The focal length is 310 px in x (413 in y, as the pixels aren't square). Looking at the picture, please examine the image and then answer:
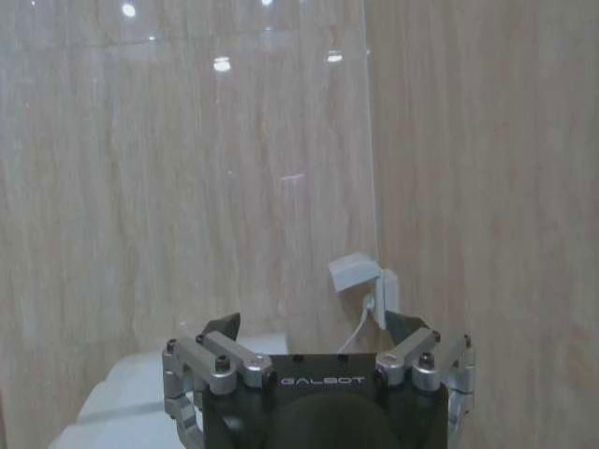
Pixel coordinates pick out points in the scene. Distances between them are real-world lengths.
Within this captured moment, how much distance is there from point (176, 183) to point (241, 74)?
0.926ft

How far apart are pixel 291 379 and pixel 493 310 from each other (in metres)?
0.359

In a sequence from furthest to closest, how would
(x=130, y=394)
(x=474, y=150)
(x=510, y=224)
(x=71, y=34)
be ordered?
(x=71, y=34), (x=130, y=394), (x=474, y=150), (x=510, y=224)

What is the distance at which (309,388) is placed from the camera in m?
0.137

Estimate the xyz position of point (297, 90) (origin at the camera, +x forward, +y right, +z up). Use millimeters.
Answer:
(827, -14, 278)

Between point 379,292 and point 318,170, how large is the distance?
29.4 cm

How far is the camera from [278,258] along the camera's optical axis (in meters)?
0.840

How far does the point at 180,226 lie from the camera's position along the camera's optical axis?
2.695 ft

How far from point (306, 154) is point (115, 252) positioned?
553mm

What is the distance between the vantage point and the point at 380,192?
79.6 centimetres

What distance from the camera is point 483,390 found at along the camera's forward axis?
0.425m

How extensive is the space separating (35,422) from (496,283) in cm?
112.2

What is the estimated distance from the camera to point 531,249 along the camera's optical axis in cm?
32.9

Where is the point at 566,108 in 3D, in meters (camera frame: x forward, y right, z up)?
(0.281, 0.246, 0.082)

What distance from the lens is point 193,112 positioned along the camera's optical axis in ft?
2.666

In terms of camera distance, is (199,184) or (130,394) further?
(199,184)

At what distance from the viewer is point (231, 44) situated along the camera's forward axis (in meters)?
0.815

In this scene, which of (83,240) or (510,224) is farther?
(83,240)

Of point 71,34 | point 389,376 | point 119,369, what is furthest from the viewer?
point 71,34

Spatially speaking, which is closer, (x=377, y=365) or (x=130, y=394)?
(x=377, y=365)

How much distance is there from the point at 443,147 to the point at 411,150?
11.8cm

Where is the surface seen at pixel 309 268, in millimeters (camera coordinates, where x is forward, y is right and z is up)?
(845, 20, -88)

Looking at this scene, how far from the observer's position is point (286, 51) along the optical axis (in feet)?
2.705
